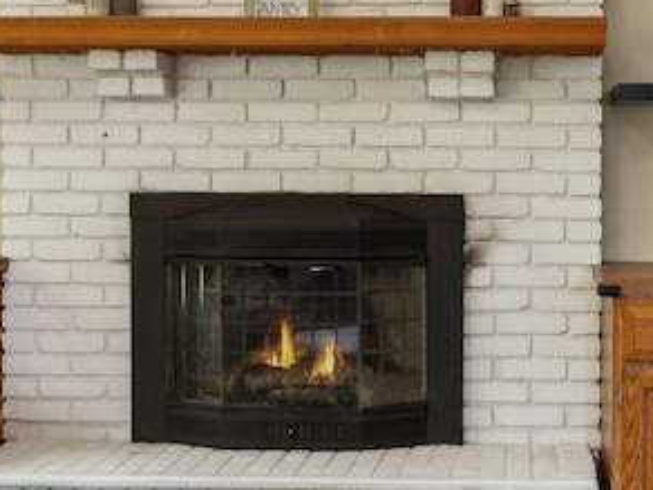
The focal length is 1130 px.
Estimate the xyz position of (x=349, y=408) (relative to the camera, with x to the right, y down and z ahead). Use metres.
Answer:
(0.07, 0.45, 3.17)

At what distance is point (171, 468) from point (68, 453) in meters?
0.35

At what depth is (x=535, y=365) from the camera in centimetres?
316

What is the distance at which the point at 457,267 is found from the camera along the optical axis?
10.4 ft

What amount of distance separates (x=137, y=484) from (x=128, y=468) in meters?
0.09

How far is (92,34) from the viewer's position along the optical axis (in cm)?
309

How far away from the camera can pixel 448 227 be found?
3157 millimetres

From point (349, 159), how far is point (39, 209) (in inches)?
35.7

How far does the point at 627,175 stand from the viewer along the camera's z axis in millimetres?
3237

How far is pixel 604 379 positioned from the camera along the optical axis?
2952 mm

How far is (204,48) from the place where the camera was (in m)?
3.14

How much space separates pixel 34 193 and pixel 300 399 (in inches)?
38.3

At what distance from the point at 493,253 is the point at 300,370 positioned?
0.63 m

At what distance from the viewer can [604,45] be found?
9.83ft

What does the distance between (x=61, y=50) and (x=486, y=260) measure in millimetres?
1334

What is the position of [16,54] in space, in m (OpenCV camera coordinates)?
(-0.88, -0.55, 3.37)

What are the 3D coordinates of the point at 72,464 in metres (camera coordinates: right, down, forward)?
(-0.65, 0.57, 3.09)

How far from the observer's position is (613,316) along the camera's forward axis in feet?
8.90
